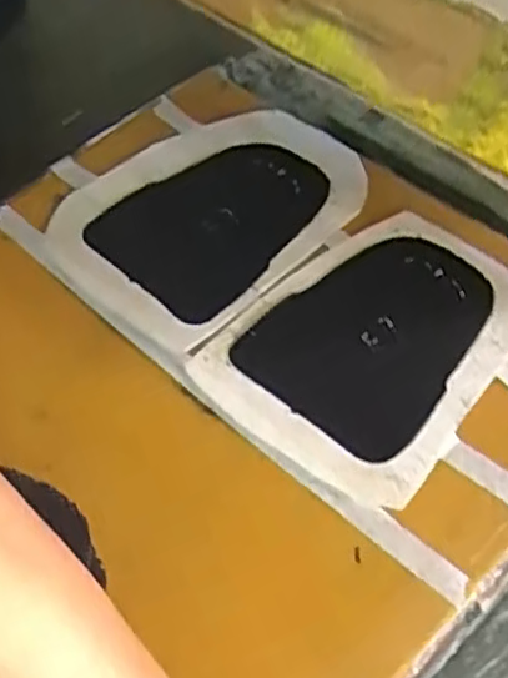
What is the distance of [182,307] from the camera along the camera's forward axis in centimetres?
44.5

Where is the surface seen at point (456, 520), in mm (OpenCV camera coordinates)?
(95, 86, 373)

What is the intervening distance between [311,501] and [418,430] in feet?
0.219

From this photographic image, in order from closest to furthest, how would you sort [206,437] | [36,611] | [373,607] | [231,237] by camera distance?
1. [36,611]
2. [373,607]
3. [206,437]
4. [231,237]

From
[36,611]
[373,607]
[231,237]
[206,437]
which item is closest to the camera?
[36,611]

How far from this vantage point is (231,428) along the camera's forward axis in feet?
1.338

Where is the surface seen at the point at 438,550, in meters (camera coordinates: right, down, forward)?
(0.086, 0.098, 0.364)

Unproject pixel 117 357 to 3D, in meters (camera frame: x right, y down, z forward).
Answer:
(-0.075, 0.010, 0.427)

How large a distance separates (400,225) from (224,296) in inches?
4.61

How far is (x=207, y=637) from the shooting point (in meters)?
0.341

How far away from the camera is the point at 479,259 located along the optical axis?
473 mm

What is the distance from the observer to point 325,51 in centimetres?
24.1

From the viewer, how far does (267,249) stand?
1.549 ft

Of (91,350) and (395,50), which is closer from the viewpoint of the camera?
(395,50)

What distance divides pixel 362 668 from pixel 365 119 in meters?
0.377

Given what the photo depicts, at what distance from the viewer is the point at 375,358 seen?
0.428 m

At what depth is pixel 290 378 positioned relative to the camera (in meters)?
0.420

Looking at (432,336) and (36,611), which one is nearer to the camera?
(36,611)

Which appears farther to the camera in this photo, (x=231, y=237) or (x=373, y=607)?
(x=231, y=237)

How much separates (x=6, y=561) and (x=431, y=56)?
18.4 centimetres

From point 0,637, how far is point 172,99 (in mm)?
423

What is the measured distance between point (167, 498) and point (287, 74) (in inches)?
13.50

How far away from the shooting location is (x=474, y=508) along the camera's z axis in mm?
378
